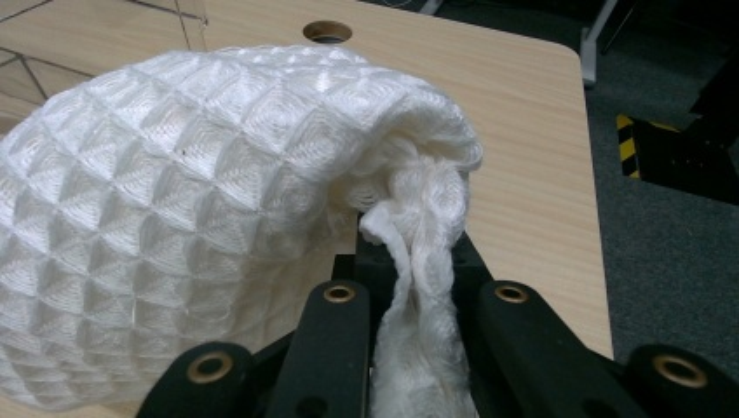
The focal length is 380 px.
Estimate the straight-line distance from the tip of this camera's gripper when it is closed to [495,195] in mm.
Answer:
162

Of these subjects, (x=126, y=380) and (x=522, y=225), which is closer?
(x=126, y=380)

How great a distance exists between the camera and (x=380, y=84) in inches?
3.15

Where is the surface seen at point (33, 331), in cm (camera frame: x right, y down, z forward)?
(-7.7, 2.8, 8.7)

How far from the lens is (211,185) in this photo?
0.08m

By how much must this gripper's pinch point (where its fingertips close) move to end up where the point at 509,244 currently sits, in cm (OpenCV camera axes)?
(7.7, 1.5, 11.7)

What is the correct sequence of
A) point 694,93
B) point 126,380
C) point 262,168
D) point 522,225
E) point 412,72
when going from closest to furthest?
point 262,168, point 126,380, point 522,225, point 412,72, point 694,93

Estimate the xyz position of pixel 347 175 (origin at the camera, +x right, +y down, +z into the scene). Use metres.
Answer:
(-0.005, -0.008, 0.090)

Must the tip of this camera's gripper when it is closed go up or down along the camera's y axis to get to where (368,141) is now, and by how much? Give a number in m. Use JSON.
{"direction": "up", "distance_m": 0.021}

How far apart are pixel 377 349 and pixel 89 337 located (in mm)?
69

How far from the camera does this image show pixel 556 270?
219mm

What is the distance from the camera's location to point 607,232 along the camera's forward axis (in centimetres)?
106.0

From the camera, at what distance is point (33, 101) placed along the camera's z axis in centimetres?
28.1

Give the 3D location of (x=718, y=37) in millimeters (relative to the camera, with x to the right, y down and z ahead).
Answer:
(1640, -804, 1770)

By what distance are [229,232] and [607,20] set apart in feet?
7.17

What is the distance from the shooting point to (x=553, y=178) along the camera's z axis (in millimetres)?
269

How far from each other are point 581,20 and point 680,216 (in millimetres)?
1290

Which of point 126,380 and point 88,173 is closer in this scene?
point 88,173

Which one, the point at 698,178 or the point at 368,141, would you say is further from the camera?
the point at 698,178

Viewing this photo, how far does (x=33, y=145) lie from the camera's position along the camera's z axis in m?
0.08

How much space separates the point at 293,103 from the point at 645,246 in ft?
4.08

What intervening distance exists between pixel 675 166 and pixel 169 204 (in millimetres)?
1581

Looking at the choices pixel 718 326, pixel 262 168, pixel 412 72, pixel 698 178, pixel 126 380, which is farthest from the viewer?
pixel 698 178

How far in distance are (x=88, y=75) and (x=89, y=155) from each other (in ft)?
0.98

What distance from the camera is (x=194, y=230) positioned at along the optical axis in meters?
0.08

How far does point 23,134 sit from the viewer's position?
0.271 ft

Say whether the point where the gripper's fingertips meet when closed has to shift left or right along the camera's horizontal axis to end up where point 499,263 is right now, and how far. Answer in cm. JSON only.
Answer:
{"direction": "right", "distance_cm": 6.7}
